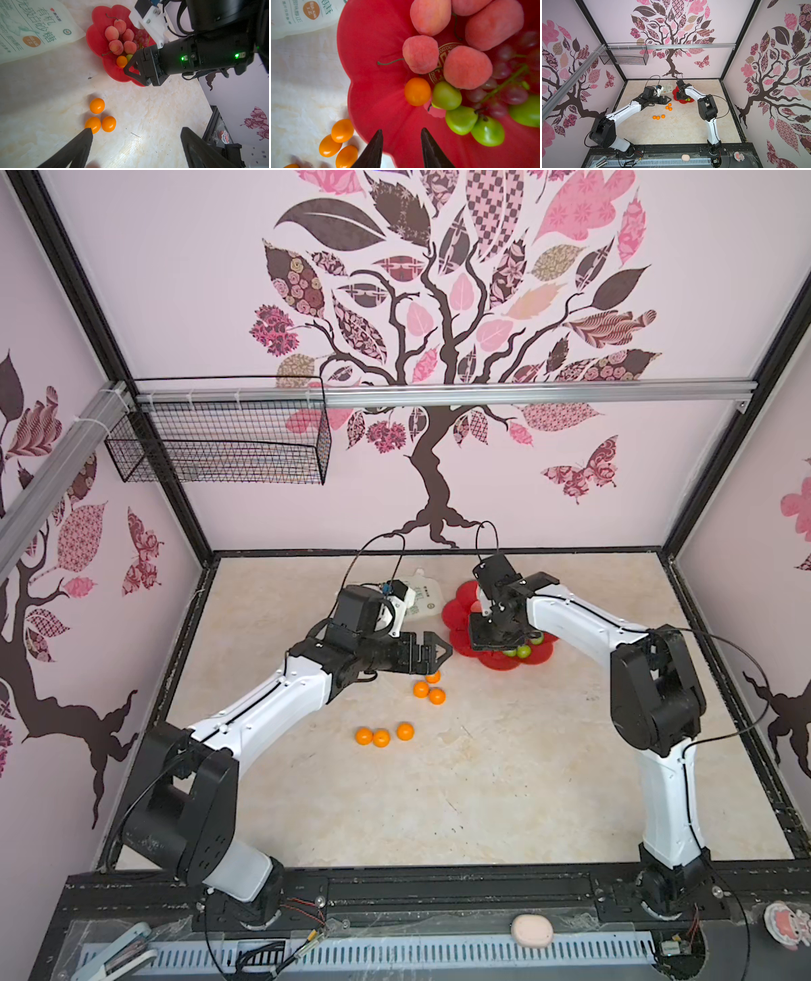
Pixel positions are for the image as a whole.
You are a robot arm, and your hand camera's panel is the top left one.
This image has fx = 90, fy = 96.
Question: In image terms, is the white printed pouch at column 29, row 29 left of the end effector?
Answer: yes

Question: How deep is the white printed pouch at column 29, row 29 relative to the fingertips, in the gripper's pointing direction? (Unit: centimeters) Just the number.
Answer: 15.9

